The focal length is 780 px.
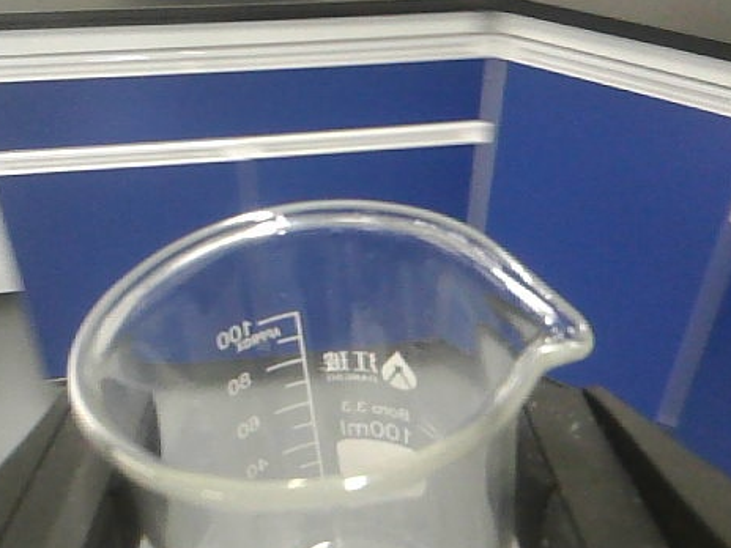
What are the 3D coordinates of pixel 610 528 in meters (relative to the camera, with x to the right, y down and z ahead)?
(0.026, 0.027, 0.087)

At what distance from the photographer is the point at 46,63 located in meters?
1.048

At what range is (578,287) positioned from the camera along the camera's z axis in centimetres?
132.0

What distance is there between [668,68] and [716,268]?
29.3 cm

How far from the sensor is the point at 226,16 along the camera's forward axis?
1.042 metres

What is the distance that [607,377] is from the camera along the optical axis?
1.381 meters

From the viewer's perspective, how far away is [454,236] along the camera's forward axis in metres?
0.132

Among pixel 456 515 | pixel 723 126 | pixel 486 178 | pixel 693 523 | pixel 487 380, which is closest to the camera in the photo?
pixel 693 523

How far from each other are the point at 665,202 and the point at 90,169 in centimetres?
85.3

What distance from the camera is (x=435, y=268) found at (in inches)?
5.22

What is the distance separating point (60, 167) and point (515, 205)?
72.5cm

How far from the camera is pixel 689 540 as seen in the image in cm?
8.2

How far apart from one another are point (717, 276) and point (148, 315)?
1143 millimetres

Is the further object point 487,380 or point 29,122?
point 29,122

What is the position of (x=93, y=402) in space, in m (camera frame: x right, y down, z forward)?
(-0.035, 0.016, 0.099)

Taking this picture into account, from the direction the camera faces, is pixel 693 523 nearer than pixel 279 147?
Yes

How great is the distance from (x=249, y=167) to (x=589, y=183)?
52.5cm

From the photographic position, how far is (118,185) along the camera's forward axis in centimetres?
118.5

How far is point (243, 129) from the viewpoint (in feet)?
3.830

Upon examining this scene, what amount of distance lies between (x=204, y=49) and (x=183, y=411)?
1.028 meters

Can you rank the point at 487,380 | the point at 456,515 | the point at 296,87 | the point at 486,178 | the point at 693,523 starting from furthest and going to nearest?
the point at 486,178 > the point at 296,87 > the point at 487,380 > the point at 456,515 > the point at 693,523

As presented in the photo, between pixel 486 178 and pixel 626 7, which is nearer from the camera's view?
pixel 626 7

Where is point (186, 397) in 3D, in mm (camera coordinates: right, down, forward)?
(-30, 21, 129)
